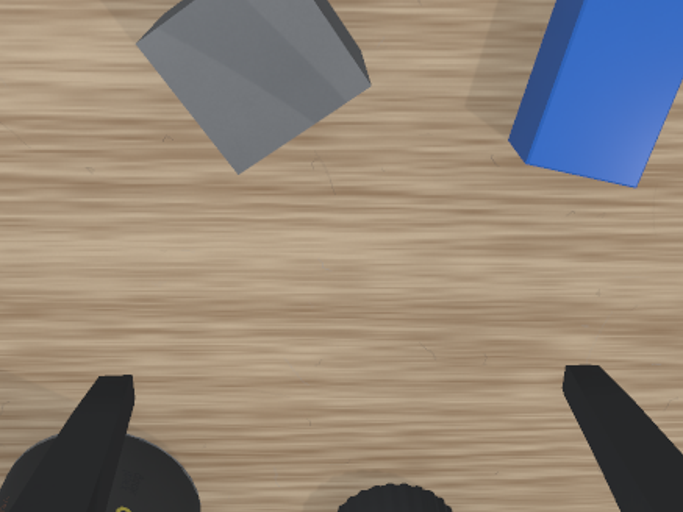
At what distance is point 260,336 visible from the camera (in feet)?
0.91

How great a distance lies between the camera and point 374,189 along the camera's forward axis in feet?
0.83

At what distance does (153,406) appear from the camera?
28.7 cm

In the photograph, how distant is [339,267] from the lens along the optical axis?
0.870 ft

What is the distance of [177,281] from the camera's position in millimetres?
265

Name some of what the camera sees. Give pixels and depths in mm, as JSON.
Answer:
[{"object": "block", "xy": [635, 5], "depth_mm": 208}, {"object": "cube", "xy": [257, 53], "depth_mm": 191}]

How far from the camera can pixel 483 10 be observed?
0.23 metres

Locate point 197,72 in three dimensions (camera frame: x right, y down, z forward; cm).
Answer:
(-3.5, -4.5, 19.3)

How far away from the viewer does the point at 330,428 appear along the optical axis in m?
0.29

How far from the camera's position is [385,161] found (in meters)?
0.25
